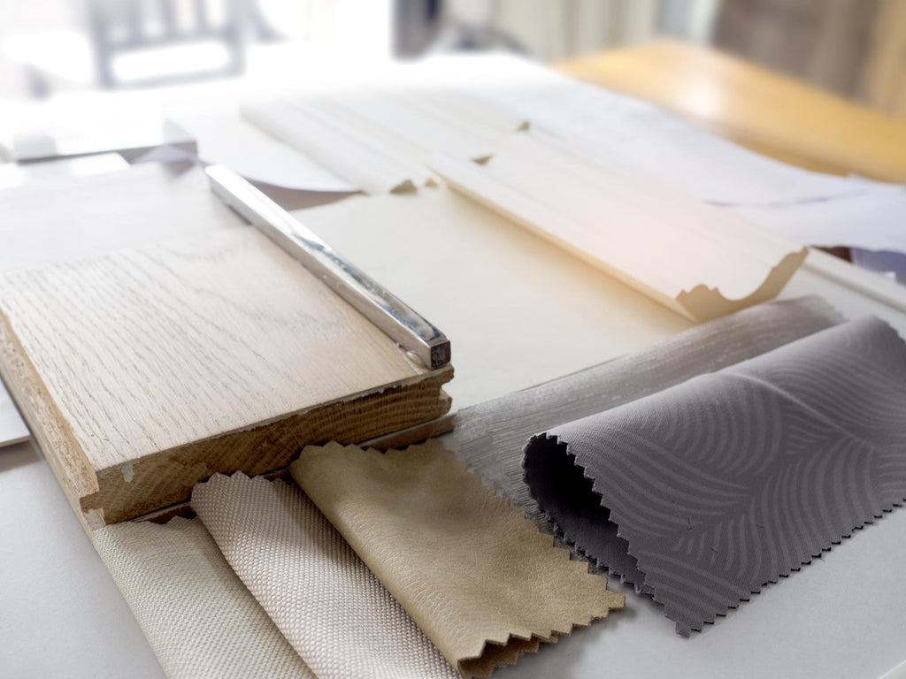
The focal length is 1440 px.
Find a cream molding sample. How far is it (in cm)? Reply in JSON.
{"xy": [629, 225], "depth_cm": 74.6}
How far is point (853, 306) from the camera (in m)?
0.722
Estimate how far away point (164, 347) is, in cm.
59.3
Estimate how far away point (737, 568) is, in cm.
54.2
